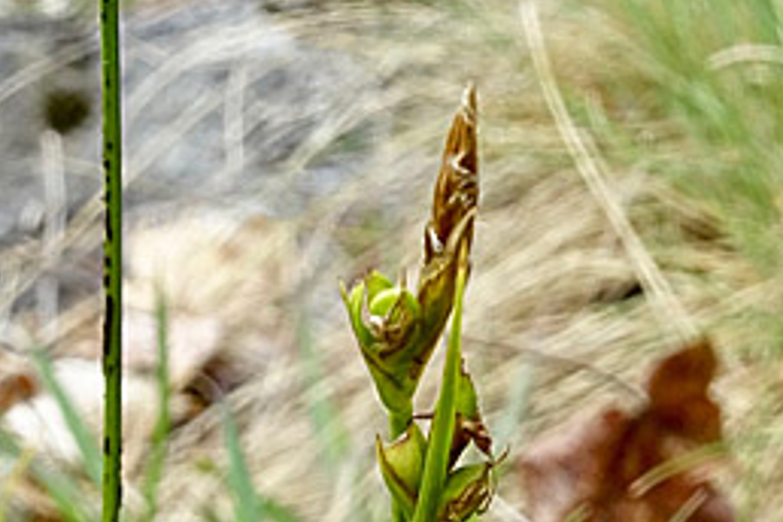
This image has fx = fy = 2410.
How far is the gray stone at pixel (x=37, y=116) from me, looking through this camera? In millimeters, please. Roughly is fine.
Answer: 499 mm
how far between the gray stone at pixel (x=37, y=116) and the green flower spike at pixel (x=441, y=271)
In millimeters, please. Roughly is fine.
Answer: 360 mm
